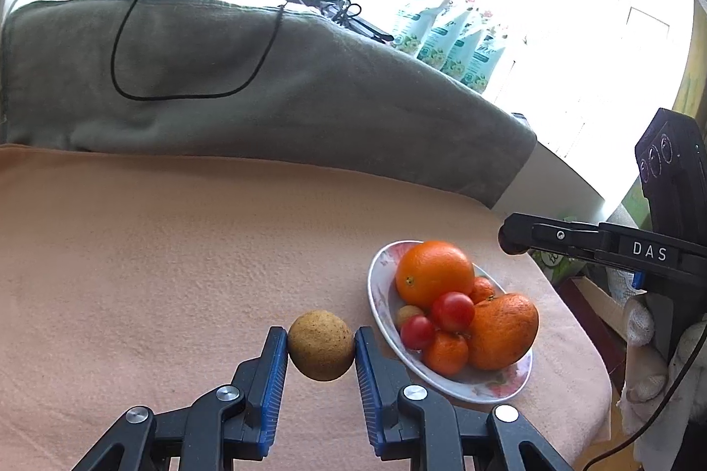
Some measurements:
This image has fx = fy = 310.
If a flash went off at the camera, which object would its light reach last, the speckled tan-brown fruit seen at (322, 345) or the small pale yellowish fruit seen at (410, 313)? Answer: The small pale yellowish fruit
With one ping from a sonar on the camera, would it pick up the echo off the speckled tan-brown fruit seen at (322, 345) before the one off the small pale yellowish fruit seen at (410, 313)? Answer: Yes
